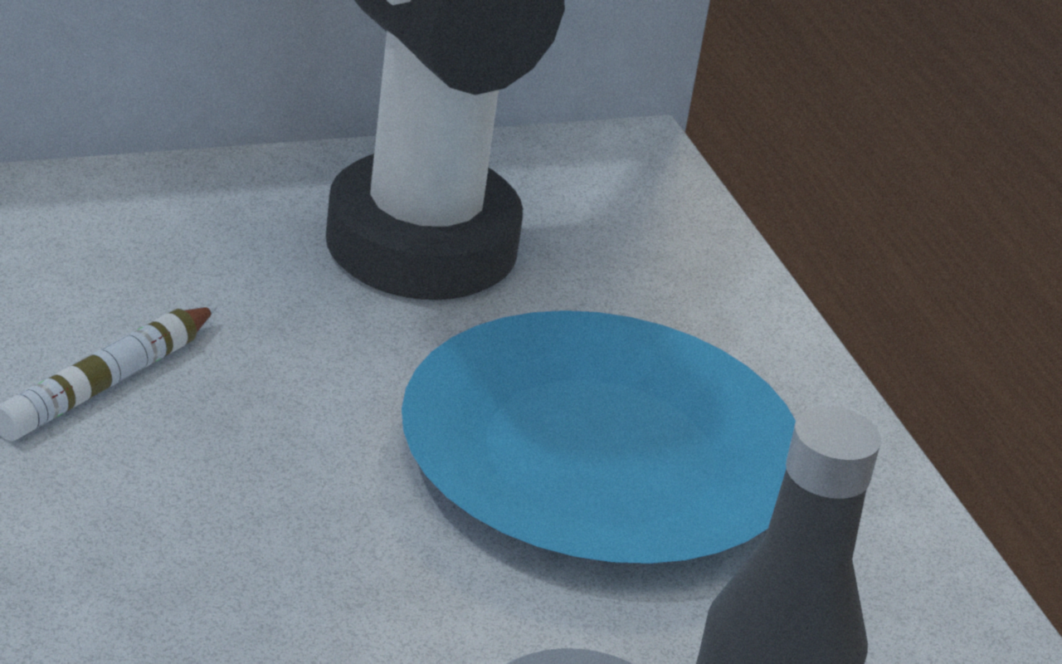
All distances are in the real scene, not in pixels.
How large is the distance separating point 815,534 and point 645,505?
31.4 cm

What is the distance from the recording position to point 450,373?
46.34 inches

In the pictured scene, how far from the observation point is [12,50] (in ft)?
4.17

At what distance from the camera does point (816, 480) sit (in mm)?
804

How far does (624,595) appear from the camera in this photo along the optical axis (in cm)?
107.7

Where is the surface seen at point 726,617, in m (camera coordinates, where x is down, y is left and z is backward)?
(0.103, -0.071, -0.848)

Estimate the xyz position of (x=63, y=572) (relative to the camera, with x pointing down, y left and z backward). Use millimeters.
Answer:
(107, 208, -1043)

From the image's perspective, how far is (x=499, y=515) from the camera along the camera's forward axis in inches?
42.91

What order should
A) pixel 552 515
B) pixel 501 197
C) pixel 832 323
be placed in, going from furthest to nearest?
pixel 832 323
pixel 501 197
pixel 552 515

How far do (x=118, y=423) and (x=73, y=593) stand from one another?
12.3cm

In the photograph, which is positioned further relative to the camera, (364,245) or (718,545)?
(364,245)

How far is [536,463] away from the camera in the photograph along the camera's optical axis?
1.14 meters

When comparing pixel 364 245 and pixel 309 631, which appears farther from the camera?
pixel 364 245

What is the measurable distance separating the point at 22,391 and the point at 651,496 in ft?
1.02

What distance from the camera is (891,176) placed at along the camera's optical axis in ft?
10.10

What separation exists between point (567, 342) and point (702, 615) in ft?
0.65

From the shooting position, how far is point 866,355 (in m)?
2.73

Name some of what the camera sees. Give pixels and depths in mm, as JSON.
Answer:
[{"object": "plate", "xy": [600, 436], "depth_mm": 1167}]
